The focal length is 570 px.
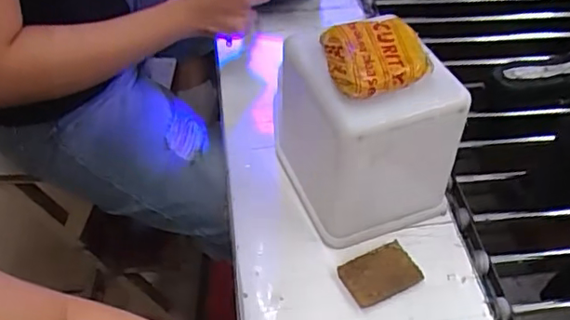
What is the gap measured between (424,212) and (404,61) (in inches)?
7.06

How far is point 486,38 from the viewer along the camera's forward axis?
92.6cm

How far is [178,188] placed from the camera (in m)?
0.785

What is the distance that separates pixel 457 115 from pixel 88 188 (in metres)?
0.538

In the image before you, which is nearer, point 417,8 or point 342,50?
point 342,50

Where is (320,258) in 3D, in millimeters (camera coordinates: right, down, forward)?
(36, 98, 571)

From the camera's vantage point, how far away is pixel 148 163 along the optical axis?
79.4 cm

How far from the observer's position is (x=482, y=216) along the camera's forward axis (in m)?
0.656

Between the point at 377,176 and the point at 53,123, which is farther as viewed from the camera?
the point at 53,123

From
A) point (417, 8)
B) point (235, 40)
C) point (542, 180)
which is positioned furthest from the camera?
point (417, 8)

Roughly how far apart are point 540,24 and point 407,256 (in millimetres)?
616

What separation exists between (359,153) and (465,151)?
29.8 centimetres

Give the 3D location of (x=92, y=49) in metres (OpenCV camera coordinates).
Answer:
(-0.208, -0.119, 0.628)

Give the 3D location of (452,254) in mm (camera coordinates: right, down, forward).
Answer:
(169, 95, 569)

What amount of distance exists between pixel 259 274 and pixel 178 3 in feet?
1.140

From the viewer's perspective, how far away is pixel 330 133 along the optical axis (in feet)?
1.725

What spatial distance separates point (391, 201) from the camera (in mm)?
566

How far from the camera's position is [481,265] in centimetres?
60.4

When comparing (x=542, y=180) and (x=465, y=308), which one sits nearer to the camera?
(x=465, y=308)

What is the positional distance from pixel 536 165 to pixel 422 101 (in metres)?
0.282

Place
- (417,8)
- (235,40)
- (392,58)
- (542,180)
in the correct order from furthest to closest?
(417,8)
(235,40)
(542,180)
(392,58)

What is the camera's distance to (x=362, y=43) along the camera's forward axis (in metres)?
0.505

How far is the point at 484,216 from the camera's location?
2.151 feet
